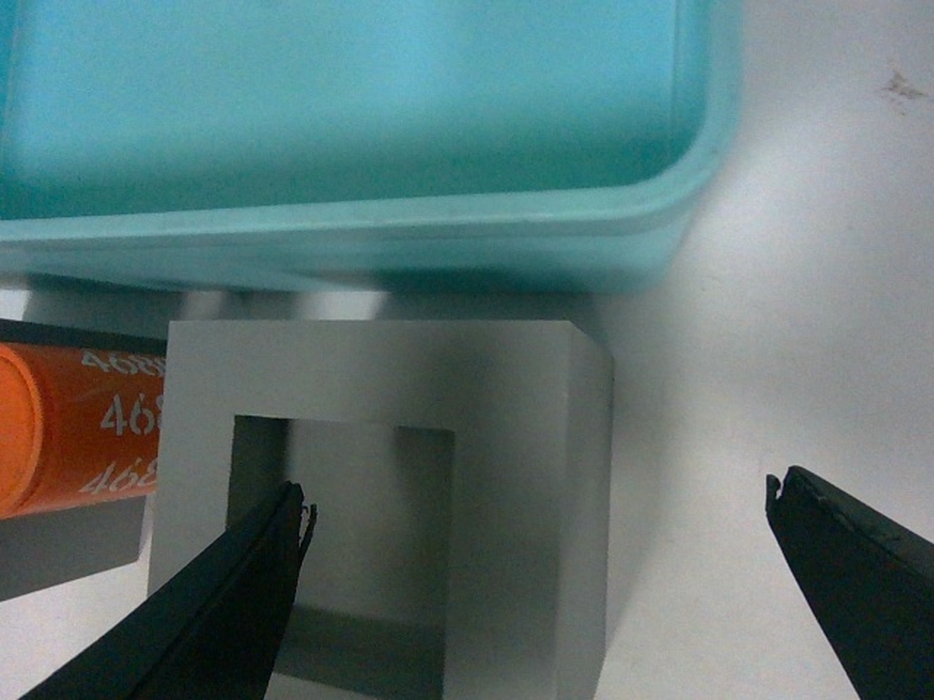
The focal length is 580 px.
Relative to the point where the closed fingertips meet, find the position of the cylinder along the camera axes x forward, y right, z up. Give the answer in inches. [1.9, -4.3, 0.4]
